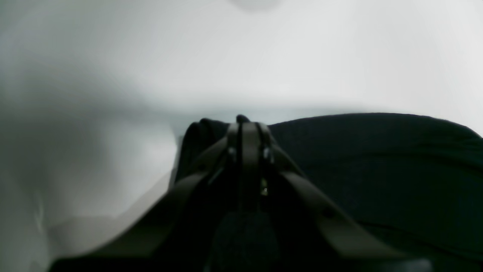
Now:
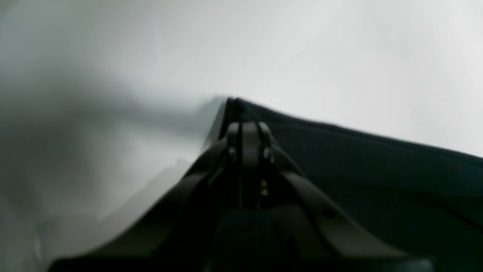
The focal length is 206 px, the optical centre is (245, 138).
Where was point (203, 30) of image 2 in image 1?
[182, 64]
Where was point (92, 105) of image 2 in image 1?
[66, 146]
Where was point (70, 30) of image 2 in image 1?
[47, 69]
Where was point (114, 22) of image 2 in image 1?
[92, 59]
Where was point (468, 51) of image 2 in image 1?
[468, 75]
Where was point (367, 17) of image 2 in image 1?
[355, 43]
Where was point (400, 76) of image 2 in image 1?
[393, 105]
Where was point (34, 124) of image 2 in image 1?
[8, 167]
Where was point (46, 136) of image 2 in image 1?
[19, 179]
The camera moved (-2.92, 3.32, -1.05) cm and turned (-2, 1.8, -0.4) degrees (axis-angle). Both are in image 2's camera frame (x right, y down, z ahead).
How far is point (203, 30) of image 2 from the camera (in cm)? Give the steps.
Same point in image 1: (182, 64)
Lens distortion: small
Without the rotation = (182, 64) rotated by (2, -1.8, 0.4) degrees = (175, 54)
Parallax in x = 175 − 203 = -28 px
Pixels from centre = 175 − 245 = -70 px
Depth = (focal length × move right − pixels from centre × move ahead) ÷ parallax = (206 × (-2.92) − (-70) × (-1.05)) ÷ (-28) = (-601.52 − 73.5) ÷ (-28) = -675.02 ÷ (-28) = 24.1 cm
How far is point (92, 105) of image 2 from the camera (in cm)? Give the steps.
Same point in image 1: (66, 146)
Lens distortion: small
Without the rotation = (66, 146) rotated by (2, -1.8, 0.4) degrees = (54, 138)
Parallax in x = 54 − 92 = -38 px
Pixels from centre = 54 − 245 = -191 px
Depth = (focal length × move right − pixels from centre × move ahead) ÷ parallax = (206 × (-2.92) − (-191) × (-1.05)) ÷ (-38) = (-601.52 − 200.55) ÷ (-38) = -802.07 ÷ (-38) = 21.1 cm
